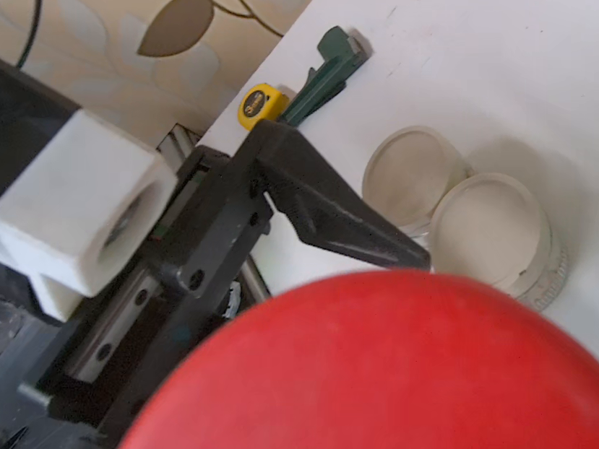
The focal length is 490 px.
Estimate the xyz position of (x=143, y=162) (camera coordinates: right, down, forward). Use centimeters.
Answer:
(-3.8, -1.5, 14.1)

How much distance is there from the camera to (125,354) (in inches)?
7.79

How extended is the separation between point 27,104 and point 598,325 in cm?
31.9

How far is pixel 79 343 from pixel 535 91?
1.186 feet

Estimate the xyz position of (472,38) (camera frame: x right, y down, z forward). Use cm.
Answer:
(17.0, -17.1, 44.5)

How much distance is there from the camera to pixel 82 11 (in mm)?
651

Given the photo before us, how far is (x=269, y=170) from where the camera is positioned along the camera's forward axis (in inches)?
8.51

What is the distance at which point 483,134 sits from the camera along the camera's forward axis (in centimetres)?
40.2

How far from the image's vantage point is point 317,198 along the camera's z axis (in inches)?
8.52

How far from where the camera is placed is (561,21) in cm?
38.2

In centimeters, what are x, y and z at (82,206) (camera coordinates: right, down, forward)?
(-4.9, -0.5, 13.2)

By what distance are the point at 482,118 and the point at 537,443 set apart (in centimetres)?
40.1

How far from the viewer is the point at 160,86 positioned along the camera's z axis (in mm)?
737

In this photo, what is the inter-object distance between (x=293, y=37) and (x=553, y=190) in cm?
42.6

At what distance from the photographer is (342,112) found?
537 mm

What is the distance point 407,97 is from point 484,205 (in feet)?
0.679

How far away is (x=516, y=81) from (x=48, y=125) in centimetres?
37.3

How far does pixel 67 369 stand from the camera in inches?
7.44
